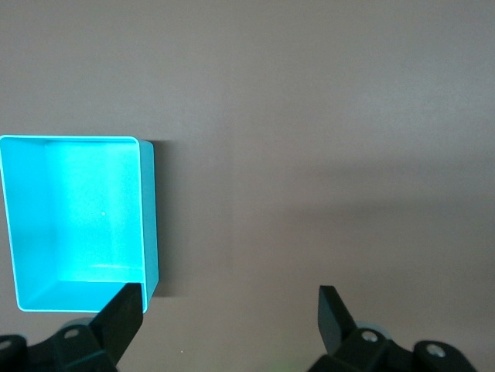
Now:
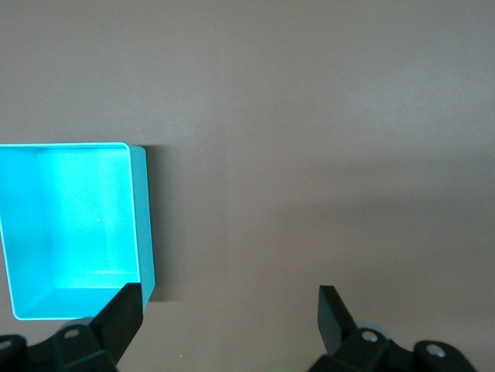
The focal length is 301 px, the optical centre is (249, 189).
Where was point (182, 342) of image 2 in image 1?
[184, 338]
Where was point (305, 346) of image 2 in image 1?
[306, 345]
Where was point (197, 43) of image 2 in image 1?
[208, 39]
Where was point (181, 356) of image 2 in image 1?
[182, 351]
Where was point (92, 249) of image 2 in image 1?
[97, 243]
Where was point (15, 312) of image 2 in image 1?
[19, 303]
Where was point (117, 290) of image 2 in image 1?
[119, 287]
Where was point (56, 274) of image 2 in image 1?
[60, 267]
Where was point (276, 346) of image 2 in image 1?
[277, 344]
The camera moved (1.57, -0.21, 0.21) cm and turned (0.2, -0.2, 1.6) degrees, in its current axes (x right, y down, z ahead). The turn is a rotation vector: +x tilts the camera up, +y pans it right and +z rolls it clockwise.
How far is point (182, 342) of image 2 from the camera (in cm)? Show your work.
In image 1: (184, 338)
Lens distortion: small
Without the rotation = (184, 338) rotated by (-0.2, 0.2, -1.6) degrees = (189, 341)
Parallax in x = 189 - 182 = 7 px, too small to triangulate
Depth ≈ 66.5 cm
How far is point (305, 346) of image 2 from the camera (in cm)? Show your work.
In image 1: (306, 345)
Lens distortion: small
Without the rotation = (306, 345) rotated by (-0.2, 0.2, -1.6) degrees = (312, 345)
Parallax in x = 312 - 305 = 7 px, too small to triangulate
Depth ≈ 66.2 cm
